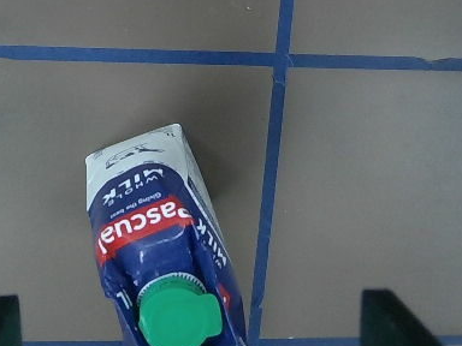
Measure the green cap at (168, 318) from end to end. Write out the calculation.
Actual span ≈ 3.3 cm
Endpoints: (143, 335), (208, 293)
Span in pixels = √((208 − 143)² + (335 − 293)²) = 77 px
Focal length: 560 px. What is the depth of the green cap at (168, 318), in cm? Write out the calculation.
Depth = focal length × actual span / span in pixels = 560 × 3.3 / 77 = 24.0 cm
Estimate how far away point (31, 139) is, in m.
0.41
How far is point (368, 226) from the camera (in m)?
0.45
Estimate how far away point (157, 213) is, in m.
0.26
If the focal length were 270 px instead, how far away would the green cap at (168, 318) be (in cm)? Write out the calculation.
Depth = focal length × actual span / span in pixels = 270 × 3.3 / 77 = 11.6 cm
